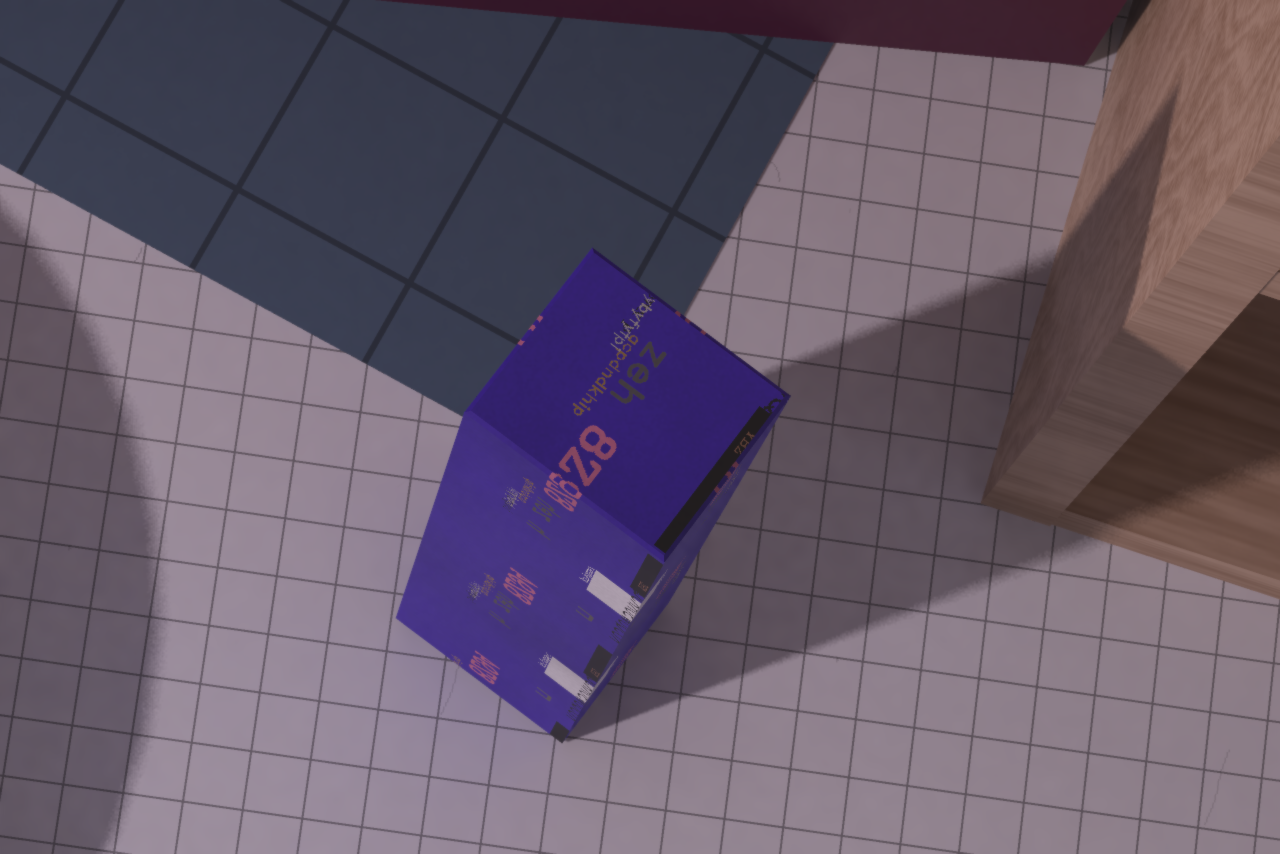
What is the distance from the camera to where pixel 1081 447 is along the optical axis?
108.5 centimetres

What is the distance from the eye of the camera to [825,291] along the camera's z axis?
3.800 ft

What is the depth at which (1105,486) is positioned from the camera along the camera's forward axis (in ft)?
3.74

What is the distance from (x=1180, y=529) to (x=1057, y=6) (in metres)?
0.11

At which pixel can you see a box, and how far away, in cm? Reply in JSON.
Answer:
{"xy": [582, 493], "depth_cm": 94.2}

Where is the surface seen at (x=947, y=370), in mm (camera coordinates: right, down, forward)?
(65, -12, 1157)

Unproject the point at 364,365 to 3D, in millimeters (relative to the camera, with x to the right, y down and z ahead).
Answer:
(-57, -13, 1144)

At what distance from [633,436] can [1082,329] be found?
0.491 feet

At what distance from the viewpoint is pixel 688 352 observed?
94.9 cm

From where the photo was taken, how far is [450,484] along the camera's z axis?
1.00 meters

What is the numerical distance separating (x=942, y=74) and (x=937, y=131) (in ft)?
0.04

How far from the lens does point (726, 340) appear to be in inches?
45.42

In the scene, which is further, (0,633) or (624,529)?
(0,633)

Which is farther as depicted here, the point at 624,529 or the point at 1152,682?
the point at 1152,682

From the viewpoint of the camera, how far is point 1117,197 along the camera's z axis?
108.0cm

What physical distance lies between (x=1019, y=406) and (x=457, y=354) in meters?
0.12

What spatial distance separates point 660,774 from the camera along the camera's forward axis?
1.13 meters
